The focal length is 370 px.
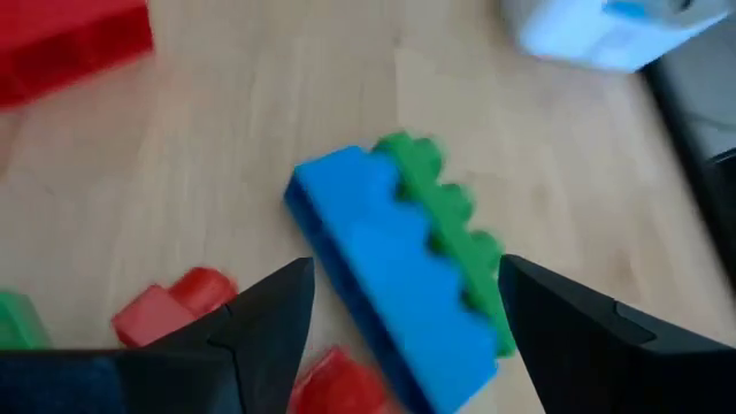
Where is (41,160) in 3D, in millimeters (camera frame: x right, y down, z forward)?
(-142, -21, 160)

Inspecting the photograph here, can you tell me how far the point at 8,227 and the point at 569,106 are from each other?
0.39 meters

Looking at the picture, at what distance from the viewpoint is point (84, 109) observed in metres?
0.17

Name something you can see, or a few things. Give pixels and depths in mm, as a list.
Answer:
- blue block (391, 288): 164 mm

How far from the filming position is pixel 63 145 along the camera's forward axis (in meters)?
0.17

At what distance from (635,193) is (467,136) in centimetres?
17.2

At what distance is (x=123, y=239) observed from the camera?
16.0 cm

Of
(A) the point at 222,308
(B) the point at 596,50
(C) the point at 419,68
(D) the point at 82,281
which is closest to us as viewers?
(A) the point at 222,308

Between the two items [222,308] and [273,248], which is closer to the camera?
[222,308]

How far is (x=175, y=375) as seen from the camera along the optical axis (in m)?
0.04

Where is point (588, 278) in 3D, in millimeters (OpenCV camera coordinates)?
(150, 48, 257)

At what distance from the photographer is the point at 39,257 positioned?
147mm

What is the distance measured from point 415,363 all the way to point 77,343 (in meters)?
0.13

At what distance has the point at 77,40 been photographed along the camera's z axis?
6.62 inches

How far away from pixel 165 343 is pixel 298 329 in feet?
0.12

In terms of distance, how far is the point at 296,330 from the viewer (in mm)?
91

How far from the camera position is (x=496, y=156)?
27.0 centimetres

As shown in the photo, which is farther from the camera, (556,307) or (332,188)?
(332,188)
